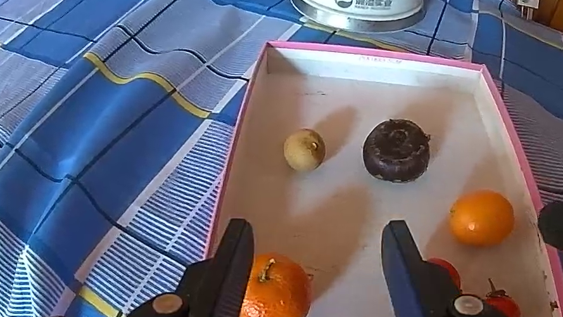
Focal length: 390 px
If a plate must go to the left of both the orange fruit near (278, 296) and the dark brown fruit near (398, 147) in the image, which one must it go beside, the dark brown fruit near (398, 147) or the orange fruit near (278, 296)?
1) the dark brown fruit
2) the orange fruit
2) the orange fruit
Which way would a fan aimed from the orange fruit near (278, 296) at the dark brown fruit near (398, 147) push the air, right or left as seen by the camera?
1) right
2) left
1) right
